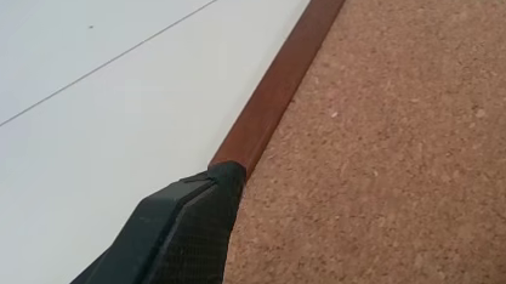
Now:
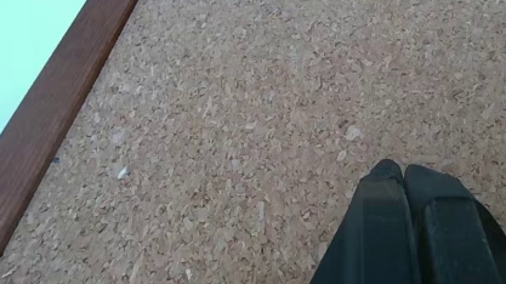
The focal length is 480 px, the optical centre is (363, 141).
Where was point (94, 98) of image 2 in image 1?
[314, 68]
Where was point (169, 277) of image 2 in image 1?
[364, 173]
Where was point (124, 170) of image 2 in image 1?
[335, 113]
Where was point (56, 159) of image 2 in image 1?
[293, 101]
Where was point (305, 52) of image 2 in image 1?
[453, 61]
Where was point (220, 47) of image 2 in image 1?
[396, 50]
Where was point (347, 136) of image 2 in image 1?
[477, 115]
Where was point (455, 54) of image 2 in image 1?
out of view
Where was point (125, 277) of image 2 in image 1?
[338, 169]
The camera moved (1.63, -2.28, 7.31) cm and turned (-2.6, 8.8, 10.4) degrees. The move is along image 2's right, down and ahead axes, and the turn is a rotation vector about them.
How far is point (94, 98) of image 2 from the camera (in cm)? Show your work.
Match in image 1: (314, 68)
Lens distortion: small
Without the rotation = (314, 68) rotated by (2.6, -8.8, -10.4) degrees = (222, 60)
Disparity in x = 222 - 94 = 128 px
Pixels from centre = 222 - 363 = -141 px
Depth = (focal length * move right - pixels from centre * move ahead) / disparity = (480 * 1.63 - (-141) * 7.31) / 128 = (782.4 - (-1030.71)) / 128 = 1813.11 / 128 = 14.2 cm
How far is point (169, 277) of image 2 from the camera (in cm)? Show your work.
Match in image 1: (364, 173)
Lens distortion: small
Without the rotation = (364, 173) rotated by (2.6, -8.8, -10.4) degrees = (294, 157)
Disparity in x = 294 - 169 = 125 px
Pixels from centre = 294 - 363 = -69 px
Depth = (focal length * move right - pixels from centre * move ahead) / disparity = (480 * 1.63 - (-69) * 7.31) / 125 = (782.4 - (-504.39)) / 125 = 1286.79 / 125 = 10.3 cm
